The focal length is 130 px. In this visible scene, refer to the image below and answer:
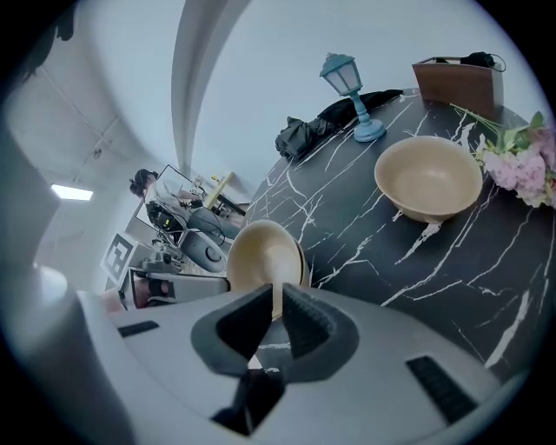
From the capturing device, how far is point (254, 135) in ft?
2.78

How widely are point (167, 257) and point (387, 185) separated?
1.100 feet

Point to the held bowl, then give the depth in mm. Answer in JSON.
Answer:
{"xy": [263, 256], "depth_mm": 178}

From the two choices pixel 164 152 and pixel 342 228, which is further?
pixel 164 152

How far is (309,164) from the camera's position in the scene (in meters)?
0.34

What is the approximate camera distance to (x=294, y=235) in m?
0.23

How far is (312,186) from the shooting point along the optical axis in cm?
27.8

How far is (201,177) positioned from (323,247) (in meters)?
2.03

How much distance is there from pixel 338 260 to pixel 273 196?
0.27 m

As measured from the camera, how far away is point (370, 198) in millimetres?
167

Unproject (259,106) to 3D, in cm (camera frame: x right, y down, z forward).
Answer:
(-10.7, -65.2, 61.1)

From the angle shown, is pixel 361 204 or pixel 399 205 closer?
pixel 399 205

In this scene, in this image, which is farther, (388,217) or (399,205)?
(388,217)

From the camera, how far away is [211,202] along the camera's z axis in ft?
4.84

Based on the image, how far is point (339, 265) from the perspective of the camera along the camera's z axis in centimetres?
15.2

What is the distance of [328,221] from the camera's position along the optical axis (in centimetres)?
20.0

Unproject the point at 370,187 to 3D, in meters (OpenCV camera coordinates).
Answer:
(0.143, -0.051, 0.176)

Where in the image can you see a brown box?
[458,82]

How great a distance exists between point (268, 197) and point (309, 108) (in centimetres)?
51.9
